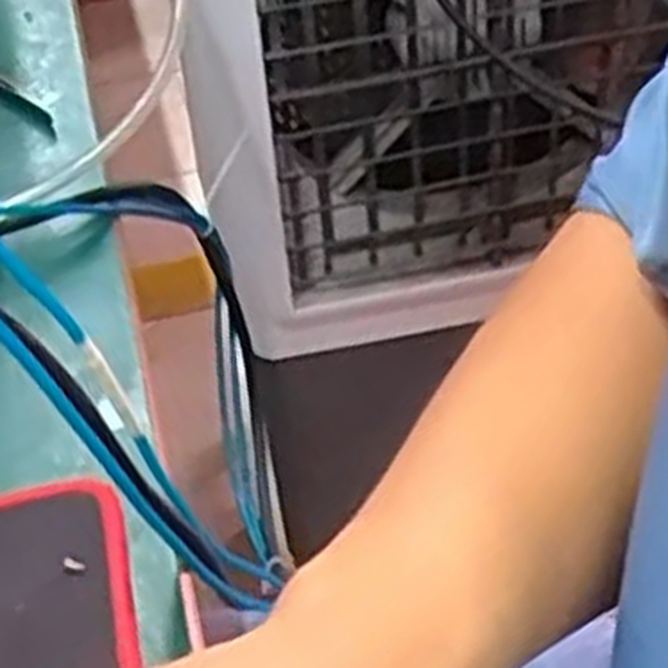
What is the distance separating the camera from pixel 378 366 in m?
1.12

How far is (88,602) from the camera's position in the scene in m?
0.42

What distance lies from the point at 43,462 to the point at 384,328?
0.56 metres

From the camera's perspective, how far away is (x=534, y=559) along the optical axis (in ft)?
1.14

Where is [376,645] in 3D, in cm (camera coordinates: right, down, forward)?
(1.0, 7.5, 31.6)

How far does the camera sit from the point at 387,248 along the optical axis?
39.78 inches

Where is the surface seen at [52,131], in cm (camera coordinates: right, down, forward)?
(-14.3, -10.3, 63.3)

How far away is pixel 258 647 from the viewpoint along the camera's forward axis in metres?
0.32

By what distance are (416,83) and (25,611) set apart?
0.59 meters

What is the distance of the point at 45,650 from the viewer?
1.362ft

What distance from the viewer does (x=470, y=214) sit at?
3.364ft

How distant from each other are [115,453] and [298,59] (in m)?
0.50

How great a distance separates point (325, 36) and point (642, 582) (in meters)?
0.59

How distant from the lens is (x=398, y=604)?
32.8 cm

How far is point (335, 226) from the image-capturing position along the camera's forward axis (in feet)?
3.25

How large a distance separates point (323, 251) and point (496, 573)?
25.99 inches

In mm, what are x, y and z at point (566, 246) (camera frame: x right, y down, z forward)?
(80, -30, 436)

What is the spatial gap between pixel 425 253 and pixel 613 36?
222mm
